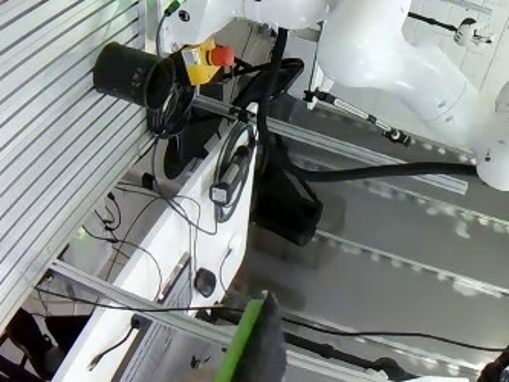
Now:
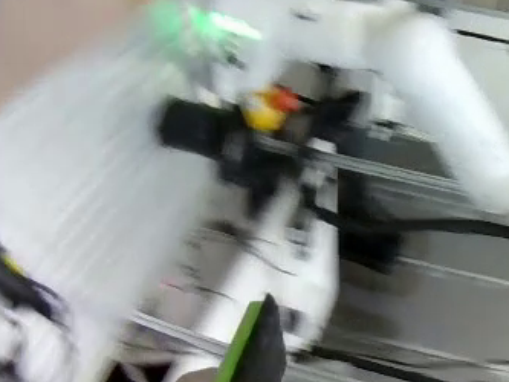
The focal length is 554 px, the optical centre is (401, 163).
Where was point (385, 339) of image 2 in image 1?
[294, 310]
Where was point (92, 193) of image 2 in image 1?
[24, 131]
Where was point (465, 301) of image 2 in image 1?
[376, 280]
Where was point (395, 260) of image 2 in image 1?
[310, 232]
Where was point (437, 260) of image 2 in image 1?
[352, 236]
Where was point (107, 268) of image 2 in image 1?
[31, 210]
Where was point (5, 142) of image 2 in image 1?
out of view
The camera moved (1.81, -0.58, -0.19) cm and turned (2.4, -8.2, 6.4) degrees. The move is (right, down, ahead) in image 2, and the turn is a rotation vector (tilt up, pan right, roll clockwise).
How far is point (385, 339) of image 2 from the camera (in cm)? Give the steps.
Match in image 1: (294, 310)
Lens distortion: too large to triangulate
Estimated depth ≈ 293.9 cm
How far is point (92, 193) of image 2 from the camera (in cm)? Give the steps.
Match in image 1: (24, 131)
Lens distortion: too large to triangulate
Estimated depth ≈ 66.1 cm
